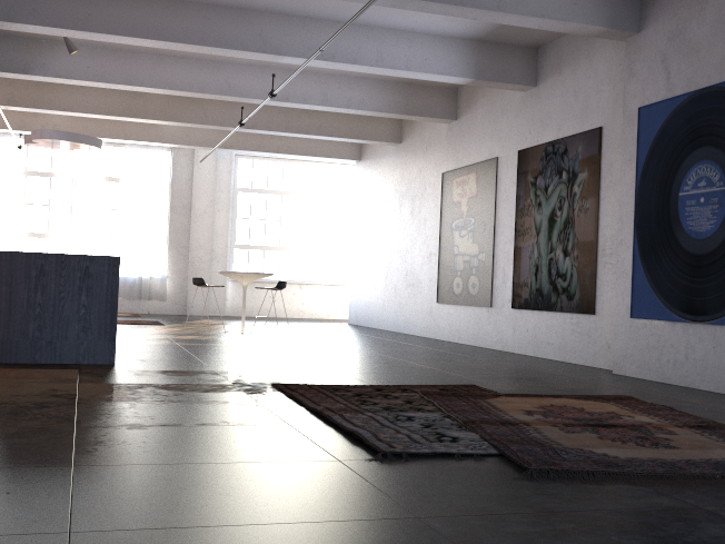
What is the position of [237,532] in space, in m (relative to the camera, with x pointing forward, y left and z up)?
(3.08, 0.38, -0.80)

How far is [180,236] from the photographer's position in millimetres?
22683

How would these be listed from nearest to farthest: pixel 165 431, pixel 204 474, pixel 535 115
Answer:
pixel 204 474 → pixel 165 431 → pixel 535 115

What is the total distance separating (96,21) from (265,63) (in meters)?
3.65

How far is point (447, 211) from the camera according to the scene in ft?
51.2

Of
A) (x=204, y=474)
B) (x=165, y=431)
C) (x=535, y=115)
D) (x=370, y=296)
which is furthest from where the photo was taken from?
(x=370, y=296)

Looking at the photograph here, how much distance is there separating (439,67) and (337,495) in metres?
9.30

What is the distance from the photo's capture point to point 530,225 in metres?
12.6

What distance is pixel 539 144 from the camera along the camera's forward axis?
12.4 metres

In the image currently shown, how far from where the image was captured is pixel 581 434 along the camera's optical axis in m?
5.21

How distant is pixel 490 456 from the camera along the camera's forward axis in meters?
4.60

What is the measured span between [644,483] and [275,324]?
1559 cm

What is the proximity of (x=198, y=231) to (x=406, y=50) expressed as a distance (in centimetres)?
1149

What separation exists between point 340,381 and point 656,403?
2544 millimetres

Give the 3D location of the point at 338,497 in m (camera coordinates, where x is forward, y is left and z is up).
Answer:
(3.61, 0.08, -0.82)

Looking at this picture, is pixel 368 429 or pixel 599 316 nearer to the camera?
pixel 368 429

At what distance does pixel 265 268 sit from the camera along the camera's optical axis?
23.5 m

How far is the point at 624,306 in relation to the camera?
981 centimetres

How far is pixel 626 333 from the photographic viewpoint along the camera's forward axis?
973 cm

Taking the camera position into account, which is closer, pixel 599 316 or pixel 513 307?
pixel 599 316

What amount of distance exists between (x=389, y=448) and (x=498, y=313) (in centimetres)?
908

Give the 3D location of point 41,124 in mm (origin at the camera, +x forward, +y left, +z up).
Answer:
(19311, 6073, 2814)

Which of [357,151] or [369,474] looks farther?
[357,151]
